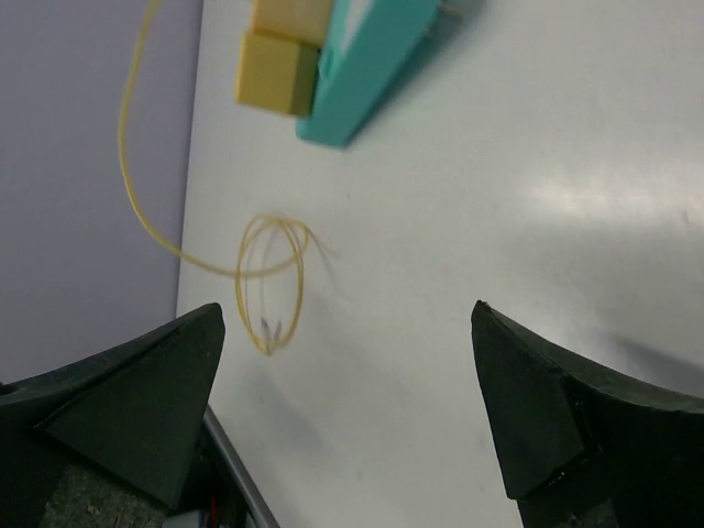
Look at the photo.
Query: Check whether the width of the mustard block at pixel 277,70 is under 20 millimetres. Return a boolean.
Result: False
